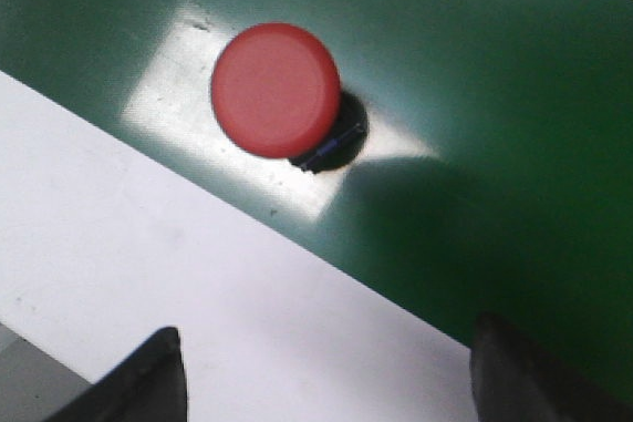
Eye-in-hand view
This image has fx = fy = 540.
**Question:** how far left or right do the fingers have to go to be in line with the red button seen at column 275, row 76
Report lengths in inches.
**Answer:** Left 0.4 inches.

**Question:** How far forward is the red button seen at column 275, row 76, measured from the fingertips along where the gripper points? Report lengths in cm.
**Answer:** ~1.0 centimeters.

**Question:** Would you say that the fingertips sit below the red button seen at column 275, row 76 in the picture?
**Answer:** Yes.

